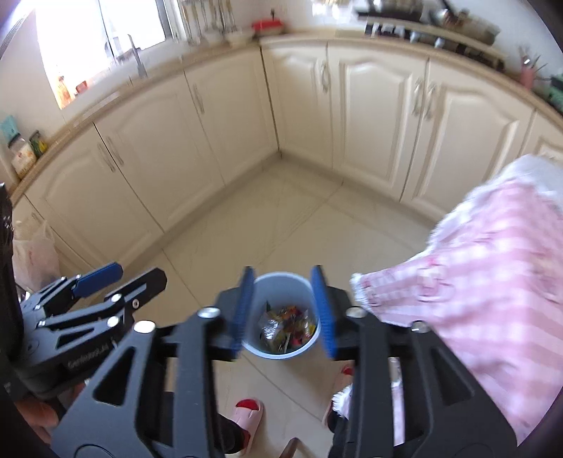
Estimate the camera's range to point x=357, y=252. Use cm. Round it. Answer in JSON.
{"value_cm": 90}
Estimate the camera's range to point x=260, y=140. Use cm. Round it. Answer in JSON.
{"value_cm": 122}
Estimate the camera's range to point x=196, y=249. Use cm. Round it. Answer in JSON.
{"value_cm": 102}
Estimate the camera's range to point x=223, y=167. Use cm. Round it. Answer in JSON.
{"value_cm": 112}
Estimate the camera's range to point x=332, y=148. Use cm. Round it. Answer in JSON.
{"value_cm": 105}
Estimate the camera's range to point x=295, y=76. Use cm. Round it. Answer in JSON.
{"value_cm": 89}
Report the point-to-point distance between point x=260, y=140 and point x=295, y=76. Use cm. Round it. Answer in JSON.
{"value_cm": 44}
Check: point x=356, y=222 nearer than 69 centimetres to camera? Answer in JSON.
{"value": false}
